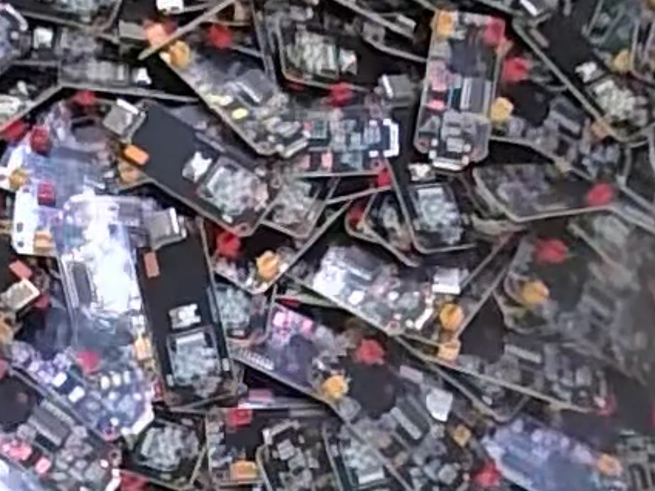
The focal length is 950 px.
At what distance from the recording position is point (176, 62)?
0.265 meters

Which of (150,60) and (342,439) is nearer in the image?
(342,439)

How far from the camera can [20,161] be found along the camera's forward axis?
0.848 feet

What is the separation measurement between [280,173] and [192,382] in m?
0.060

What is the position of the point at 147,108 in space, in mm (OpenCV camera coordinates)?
(-49, -37, 260)

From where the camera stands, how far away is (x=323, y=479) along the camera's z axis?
24.1cm

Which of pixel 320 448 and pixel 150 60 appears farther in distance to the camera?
pixel 150 60

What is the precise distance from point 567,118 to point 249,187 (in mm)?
95

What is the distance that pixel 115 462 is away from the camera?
242 mm

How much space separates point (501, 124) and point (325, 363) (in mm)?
83

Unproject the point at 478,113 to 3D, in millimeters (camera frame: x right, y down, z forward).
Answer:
(40, -35, 265)

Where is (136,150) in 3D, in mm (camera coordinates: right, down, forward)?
(-51, -25, 254)

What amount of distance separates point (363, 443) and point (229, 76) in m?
0.106

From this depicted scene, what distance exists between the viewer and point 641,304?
0.922 feet

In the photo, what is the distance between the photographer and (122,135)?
25.5 cm

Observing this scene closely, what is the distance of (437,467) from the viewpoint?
0.810 feet

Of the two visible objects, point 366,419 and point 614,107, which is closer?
point 366,419

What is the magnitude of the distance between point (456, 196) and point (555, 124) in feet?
0.131

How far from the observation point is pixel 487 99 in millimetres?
268

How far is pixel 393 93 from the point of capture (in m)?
0.266

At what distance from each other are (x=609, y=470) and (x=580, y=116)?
10.0 cm
